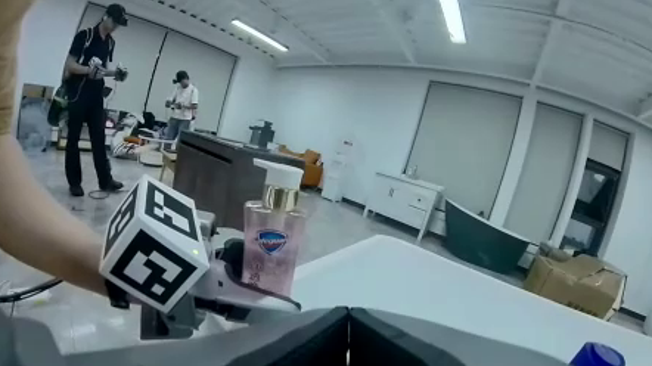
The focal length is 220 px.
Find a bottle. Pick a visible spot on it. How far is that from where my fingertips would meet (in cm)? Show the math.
Where the fingertips would meet: pixel (340, 307), depth ≈ 10.7 cm
Bottle: pixel (275, 222), depth ≈ 20.2 cm
Ahead = object depth − fingertip depth = 20.2 − 10.7 = 9.5 cm
Right of the fingertips ≈ -6.8 cm
Down from the fingertips ≈ -3.5 cm
Distance = √(ahead² + right² + down²) = √(9.5² + (-6.8)² + (-3.5)²) = 12.2 cm
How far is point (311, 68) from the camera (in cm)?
438.2
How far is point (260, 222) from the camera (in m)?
0.20
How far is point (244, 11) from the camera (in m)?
2.77
